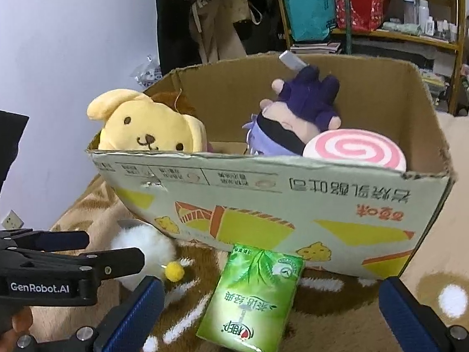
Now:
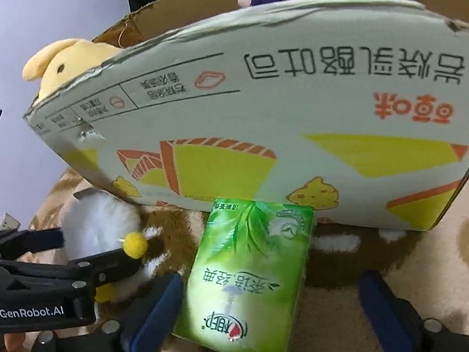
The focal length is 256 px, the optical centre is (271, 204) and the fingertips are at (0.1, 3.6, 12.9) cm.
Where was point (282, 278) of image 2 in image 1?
[278, 302]
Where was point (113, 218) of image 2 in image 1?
[157, 247]
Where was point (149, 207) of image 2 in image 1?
[183, 242]
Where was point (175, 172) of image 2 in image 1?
[219, 224]
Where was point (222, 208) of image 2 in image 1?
[240, 252]
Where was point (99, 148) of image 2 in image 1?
[159, 195]
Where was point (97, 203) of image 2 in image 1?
[144, 233]
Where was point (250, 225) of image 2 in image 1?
[260, 266]
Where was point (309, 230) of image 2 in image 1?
[299, 273]
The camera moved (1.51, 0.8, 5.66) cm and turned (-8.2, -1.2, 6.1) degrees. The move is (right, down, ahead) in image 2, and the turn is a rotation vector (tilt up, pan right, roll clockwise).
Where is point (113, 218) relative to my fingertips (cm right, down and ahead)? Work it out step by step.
Same point in image 1: (157, 247)
Lens distortion: too large to triangulate
Estimated depth ≈ 14.0 cm
Right of the camera ≈ -10.1 cm
Down from the camera ≈ 0.9 cm
Offset = (right, down, depth) − fingertips = (-10.1, 0.9, 14.0) − (0.1, 3.6, 12.9) = (-10.2, -2.7, 1.1) cm
Is that point where the fingertips would close? no
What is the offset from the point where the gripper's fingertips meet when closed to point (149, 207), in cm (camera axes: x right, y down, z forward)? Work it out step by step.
Same point in image 1: (183, 242)
Lens distortion: too large to triangulate
Estimated depth ≈ 17.6 cm
Right of the camera ≈ -9.1 cm
Down from the camera ≈ 0.2 cm
Offset = (right, down, depth) − fingertips = (-9.1, 0.2, 17.6) − (0.1, 3.6, 12.9) = (-9.2, -3.4, 4.7) cm
Is that point where the fingertips would close? no
